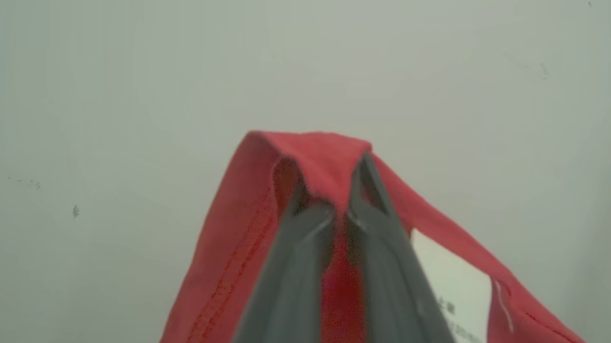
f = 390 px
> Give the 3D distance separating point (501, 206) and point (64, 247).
Approximately 564 mm.
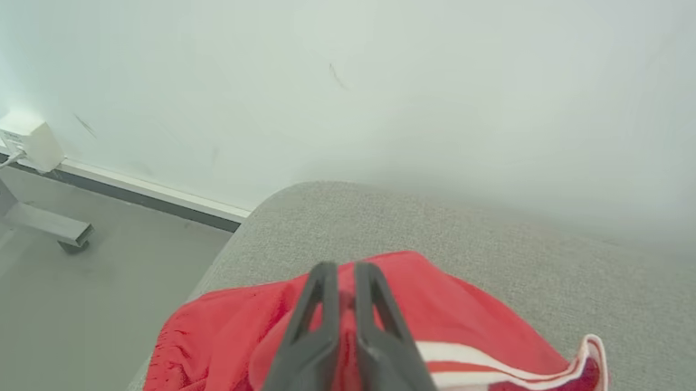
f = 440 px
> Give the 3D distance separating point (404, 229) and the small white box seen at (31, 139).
Approximately 698 mm.
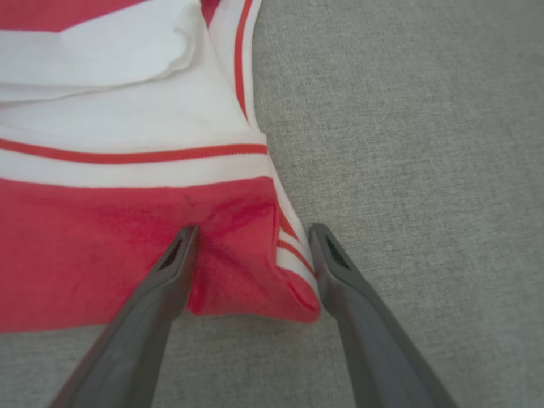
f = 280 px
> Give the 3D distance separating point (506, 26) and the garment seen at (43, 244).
Approximately 250 mm.
